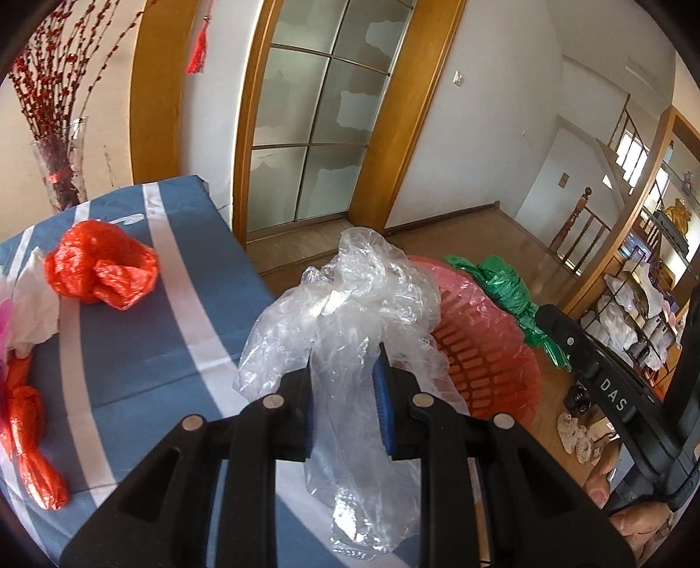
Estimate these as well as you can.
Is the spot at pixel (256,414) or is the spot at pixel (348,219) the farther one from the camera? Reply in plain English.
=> When the spot at pixel (256,414) and the spot at pixel (348,219) are compared by camera distance, the farther is the spot at pixel (348,219).
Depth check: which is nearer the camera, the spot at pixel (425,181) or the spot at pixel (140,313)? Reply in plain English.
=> Weighing the spot at pixel (425,181) against the spot at pixel (140,313) for camera distance, the nearer is the spot at pixel (140,313).
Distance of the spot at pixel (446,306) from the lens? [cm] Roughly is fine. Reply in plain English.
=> The picture puts the spot at pixel (446,306) at a depth of 40 cm.
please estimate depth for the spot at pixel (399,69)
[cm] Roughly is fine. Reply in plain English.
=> From the lens, the spot at pixel (399,69) is about 115 cm away.
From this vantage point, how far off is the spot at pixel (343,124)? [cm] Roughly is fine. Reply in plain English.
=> The spot at pixel (343,124) appears at a camera distance of 131 cm.
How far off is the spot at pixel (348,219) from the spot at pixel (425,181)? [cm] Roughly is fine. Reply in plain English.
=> The distance of the spot at pixel (425,181) from the spot at pixel (348,219) is about 62 cm.
